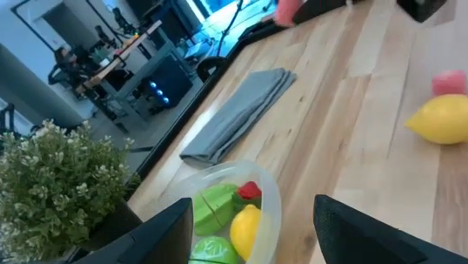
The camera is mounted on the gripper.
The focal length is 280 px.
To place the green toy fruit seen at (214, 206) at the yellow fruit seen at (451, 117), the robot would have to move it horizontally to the right in the image.
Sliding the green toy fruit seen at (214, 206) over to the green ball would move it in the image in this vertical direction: down.
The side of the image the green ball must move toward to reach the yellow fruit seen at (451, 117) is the right.
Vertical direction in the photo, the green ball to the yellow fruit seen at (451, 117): up.
